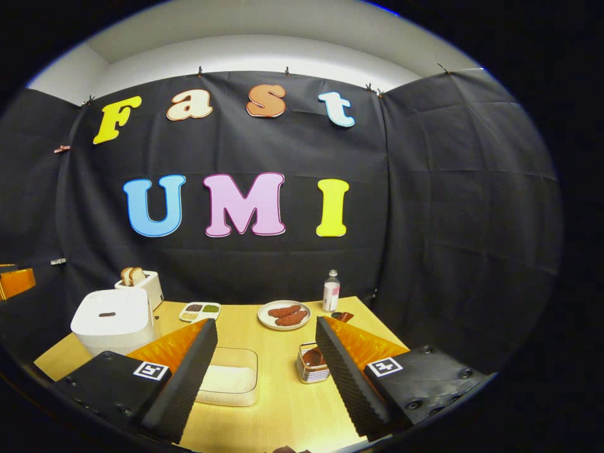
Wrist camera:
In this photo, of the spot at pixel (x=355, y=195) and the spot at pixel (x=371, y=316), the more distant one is the spot at pixel (x=355, y=195).
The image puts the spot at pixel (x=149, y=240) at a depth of 72.5 cm.
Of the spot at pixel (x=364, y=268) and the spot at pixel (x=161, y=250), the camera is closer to the spot at pixel (x=161, y=250).
